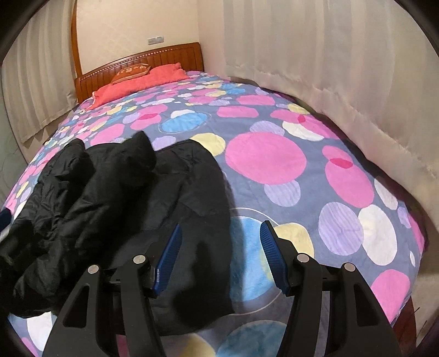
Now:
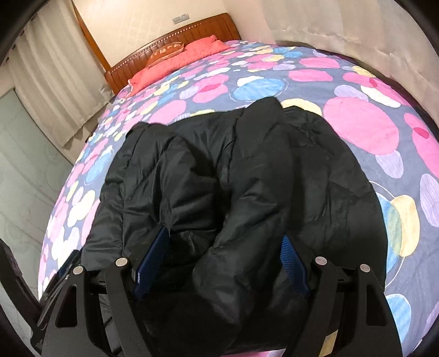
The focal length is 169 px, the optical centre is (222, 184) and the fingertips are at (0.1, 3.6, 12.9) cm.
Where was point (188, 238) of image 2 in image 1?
[56, 227]
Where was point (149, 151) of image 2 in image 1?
[61, 166]
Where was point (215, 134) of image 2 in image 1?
[105, 161]
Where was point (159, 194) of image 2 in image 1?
[58, 197]
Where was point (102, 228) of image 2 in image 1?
[27, 212]
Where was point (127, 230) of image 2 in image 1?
[38, 217]
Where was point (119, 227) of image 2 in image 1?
[34, 213]
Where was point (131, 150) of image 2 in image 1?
[54, 162]
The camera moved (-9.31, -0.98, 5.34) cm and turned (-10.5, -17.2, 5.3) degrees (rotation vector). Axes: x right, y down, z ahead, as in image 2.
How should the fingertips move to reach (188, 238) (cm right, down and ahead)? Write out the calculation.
Match in image 1: (56, 227)
Lens distortion: too large to triangulate
Depth ≈ 11.1 cm
Right of the camera ≈ -2.4 cm
Down from the camera ≈ 3.7 cm
Offset = (right, down, depth) - fingertips = (-2.4, 3.7, 11.1) - (0.1, 3.6, 12.9) = (-2.5, 0.1, -1.8) cm
Is that point where the fingertips would close? maybe
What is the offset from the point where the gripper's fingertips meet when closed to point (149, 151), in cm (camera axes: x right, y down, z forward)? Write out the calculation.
Match in image 1: (61, 166)
Lens distortion: too large to triangulate
Depth ≈ 14.3 cm
Right of the camera ≈ -6.7 cm
Down from the camera ≈ -3.1 cm
Offset = (right, down, depth) - fingertips = (-6.7, -3.1, 14.3) - (0.1, 3.6, 12.9) = (-6.8, -6.7, 1.4) cm
Is that point where the fingertips would close? no
